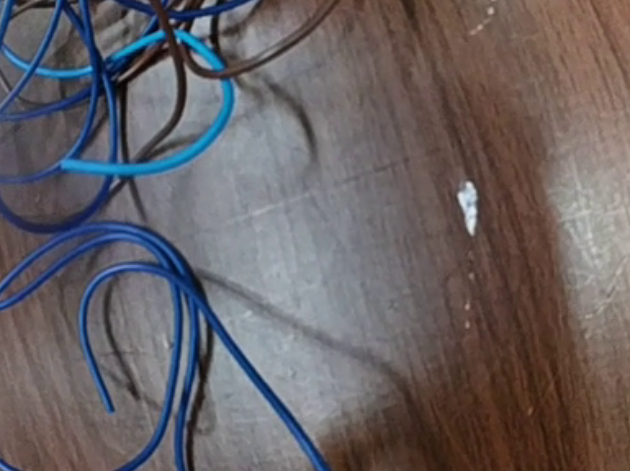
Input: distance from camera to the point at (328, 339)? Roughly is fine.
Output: roughly 0.11 metres
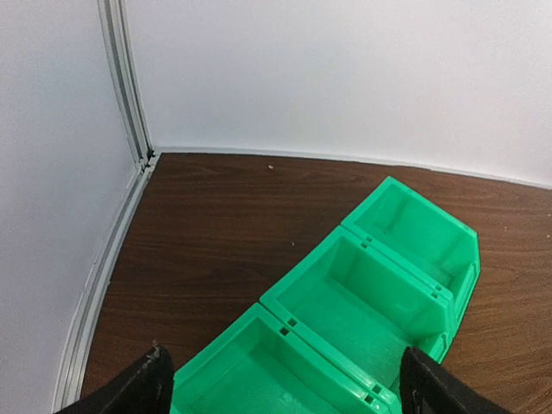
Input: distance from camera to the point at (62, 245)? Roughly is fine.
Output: roughly 0.29 metres
